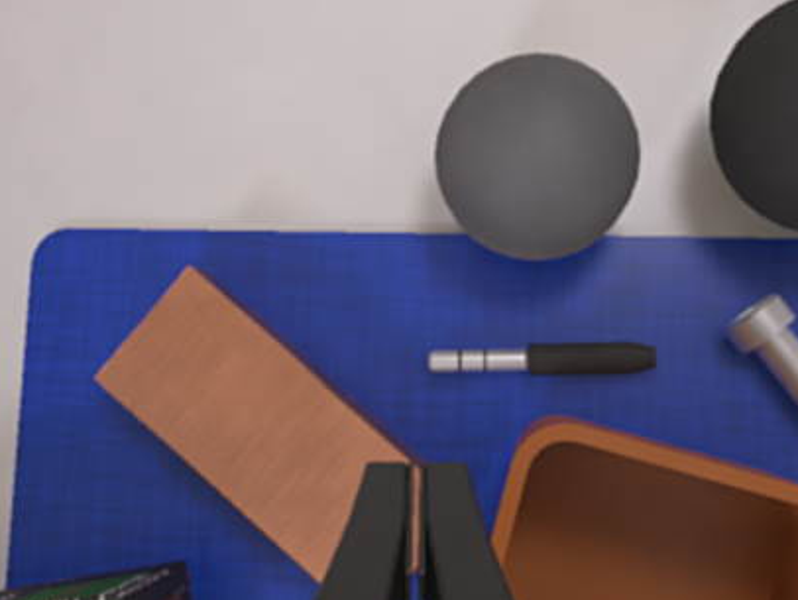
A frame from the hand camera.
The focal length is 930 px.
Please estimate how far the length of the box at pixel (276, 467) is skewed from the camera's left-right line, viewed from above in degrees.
40
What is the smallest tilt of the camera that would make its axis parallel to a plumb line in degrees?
10
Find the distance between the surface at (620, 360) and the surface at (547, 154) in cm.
7
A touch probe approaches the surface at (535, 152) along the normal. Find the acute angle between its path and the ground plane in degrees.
80
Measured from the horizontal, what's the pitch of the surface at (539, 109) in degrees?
11
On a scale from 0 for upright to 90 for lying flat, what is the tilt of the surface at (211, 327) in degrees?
90
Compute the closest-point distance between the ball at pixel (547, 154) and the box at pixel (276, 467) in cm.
6
